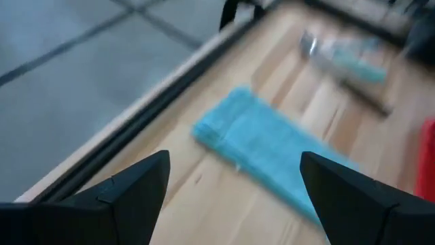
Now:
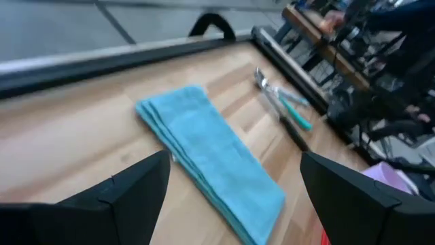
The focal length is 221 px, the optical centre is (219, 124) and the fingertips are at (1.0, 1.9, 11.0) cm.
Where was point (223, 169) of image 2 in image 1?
[286, 163]
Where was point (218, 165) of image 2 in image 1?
[280, 160]
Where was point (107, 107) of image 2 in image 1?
[171, 141]
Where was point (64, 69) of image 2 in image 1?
[134, 120]
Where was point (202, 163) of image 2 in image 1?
[264, 164]
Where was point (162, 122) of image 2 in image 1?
[219, 138]
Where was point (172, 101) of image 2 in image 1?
[222, 112]
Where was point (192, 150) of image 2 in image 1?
[252, 155]
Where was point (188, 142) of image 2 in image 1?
[247, 148]
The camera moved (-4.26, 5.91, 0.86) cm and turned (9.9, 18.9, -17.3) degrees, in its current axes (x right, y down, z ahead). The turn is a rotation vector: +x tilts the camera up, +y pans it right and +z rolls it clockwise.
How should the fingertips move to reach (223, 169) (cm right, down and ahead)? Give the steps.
In image 1: (286, 163)
Lens distortion: small
Corrected for the turn = (286, 163) rotated by (-9.9, -18.9, 17.3) degrees = (193, 209)
Disparity in y = 209 − 169 = 40 px
Pixels from centre = 209 − 124 = 85 px
Depth = (focal length × move down − pixels from centre × move ahead) / disparity = (221 × 5.91 − 85 × 0.86) / 40 = (1306.11 − 73.1) / 40 = 1233.01 / 40 = 30.8 cm
Right of the camera ≈ 0.7 cm
Down from the camera ≈ 6.4 cm
From the fingertips = (right, down, depth) − fingertips = (0.7, 6.4, 30.8) − (1.0, 1.9, 11.0) = (-0.3, 4.5, 19.8) cm
Between the fingers? no
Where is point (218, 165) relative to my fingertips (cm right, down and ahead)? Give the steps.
In image 1: (280, 160)
Lens distortion: small
Corrected for the turn = (280, 160) rotated by (-9.9, -18.9, 17.3) degrees = (188, 205)
Disparity in y = 205 − 165 = 40 px
Pixels from centre = 205 − 124 = 81 px
Depth = (focal length × move down − pixels from centre × move ahead) / disparity = (221 × 5.91 − 81 × 0.86) / 40 = (1306.11 − 69.66) / 40 = 1236.45 / 40 = 30.9 cm
Right of the camera = (x − centre x) × depth / focal length = (218 − 219) × 30.9 / 221 = -0.1 cm
Down from the camera = (y − centre y) × depth / focal length = (165 − 124) × 30.9 / 221 = 5.7 cm
From the fingertips = (right, down, depth) − fingertips = (-0.1, 5.7, 30.9) − (1.0, 1.9, 11.0) = (-1.1, 3.8, 19.9) cm
Between the fingers? no
